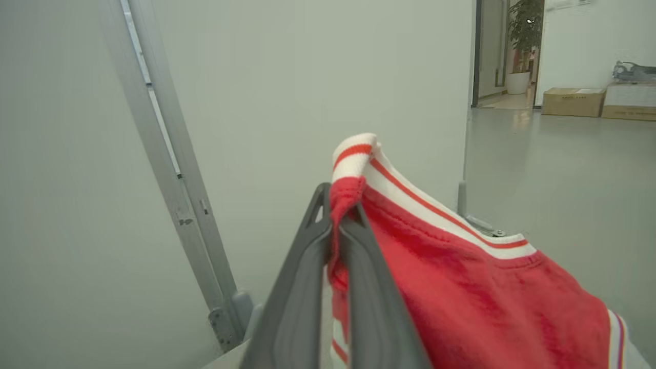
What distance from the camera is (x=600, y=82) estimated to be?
228.1cm

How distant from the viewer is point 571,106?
240.8 cm

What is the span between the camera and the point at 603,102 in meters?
2.210

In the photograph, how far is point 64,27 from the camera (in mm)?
325

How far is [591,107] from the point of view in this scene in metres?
2.290
